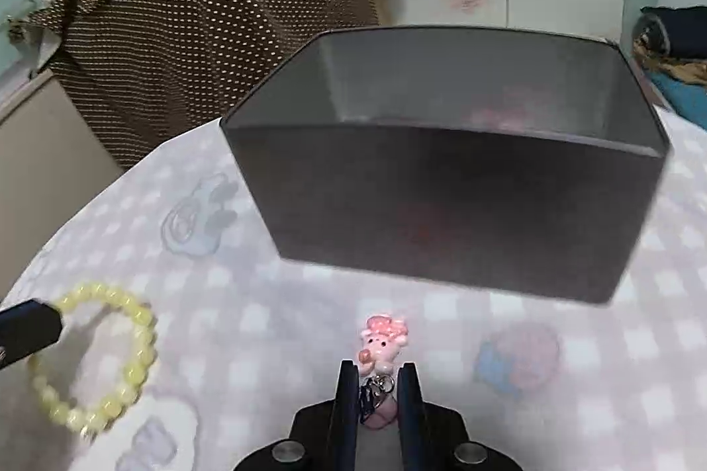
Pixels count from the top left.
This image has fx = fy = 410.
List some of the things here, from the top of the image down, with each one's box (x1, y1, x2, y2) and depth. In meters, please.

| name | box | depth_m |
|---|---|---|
| gray metal box | [222, 26, 670, 303] | 0.101 |
| pink pig figurine | [357, 315, 408, 377] | 0.141 |

